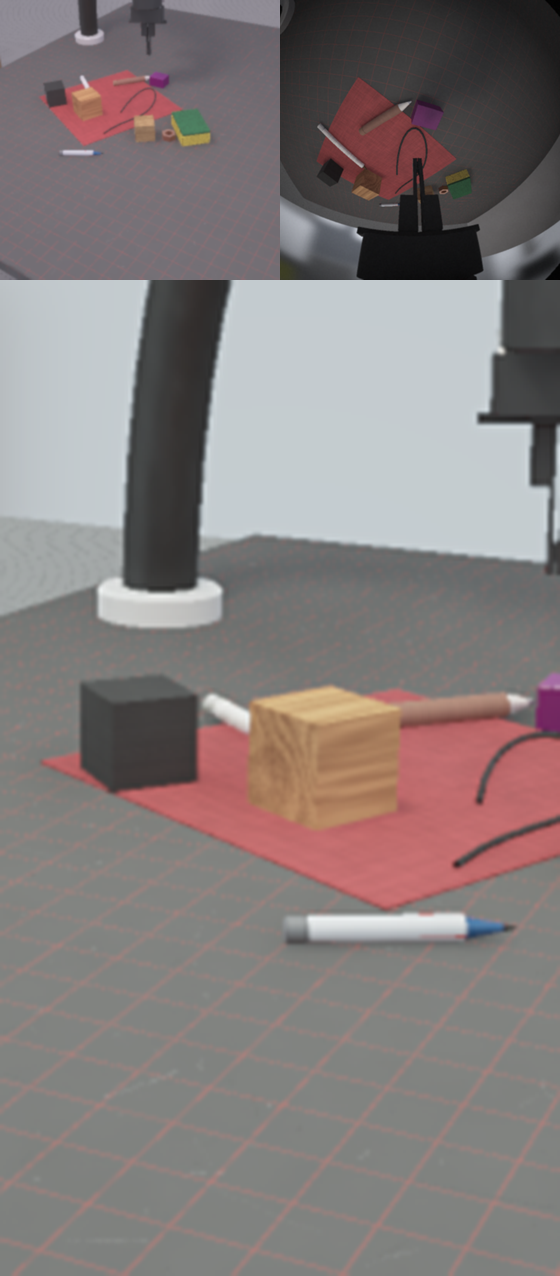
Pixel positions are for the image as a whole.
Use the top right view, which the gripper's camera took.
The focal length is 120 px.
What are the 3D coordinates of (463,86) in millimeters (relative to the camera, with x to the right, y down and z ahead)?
(73, -87, 180)

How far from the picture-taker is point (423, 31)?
4.97 inches

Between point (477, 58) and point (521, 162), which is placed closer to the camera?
point (477, 58)

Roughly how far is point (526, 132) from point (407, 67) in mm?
342

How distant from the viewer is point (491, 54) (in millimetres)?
148

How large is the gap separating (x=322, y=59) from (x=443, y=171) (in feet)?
1.129

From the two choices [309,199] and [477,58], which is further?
[309,199]

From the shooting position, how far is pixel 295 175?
11.08 inches

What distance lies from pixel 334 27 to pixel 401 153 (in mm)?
268

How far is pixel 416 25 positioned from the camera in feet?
0.393

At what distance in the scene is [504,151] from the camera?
28.3cm

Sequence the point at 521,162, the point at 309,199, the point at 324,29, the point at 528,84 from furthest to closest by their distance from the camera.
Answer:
1. the point at 309,199
2. the point at 521,162
3. the point at 528,84
4. the point at 324,29

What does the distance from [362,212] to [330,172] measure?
1.084 feet

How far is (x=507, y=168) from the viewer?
0.334 meters

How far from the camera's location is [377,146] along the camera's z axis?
0.761 ft

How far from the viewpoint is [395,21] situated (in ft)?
0.369

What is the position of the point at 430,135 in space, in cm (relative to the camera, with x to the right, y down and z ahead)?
(1.9, -0.8, 22.8)
